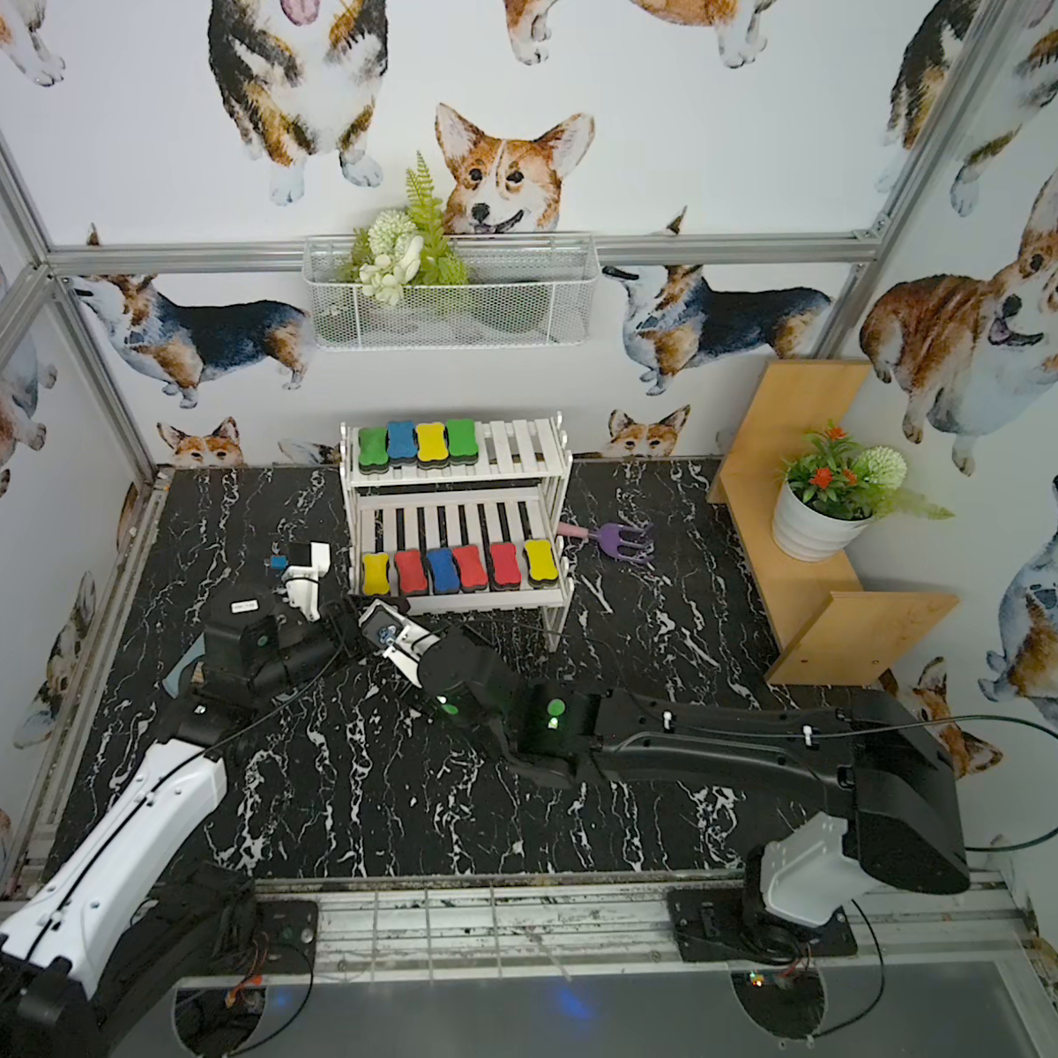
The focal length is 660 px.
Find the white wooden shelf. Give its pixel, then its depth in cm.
(518, 475), 84.9 cm
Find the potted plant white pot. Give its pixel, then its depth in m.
(833, 488), 0.902 m
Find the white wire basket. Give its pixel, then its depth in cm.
(513, 279), 95.5 cm
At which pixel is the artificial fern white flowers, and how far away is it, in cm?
(398, 251), 80.3 cm
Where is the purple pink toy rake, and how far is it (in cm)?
(614, 536), 113.1 cm
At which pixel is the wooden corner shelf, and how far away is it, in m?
(826, 629), 0.831 m
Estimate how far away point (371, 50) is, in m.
0.78
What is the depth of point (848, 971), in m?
0.73
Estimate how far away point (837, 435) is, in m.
0.90
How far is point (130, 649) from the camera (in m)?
1.00
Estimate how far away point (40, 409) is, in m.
0.93
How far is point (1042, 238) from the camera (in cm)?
73.3
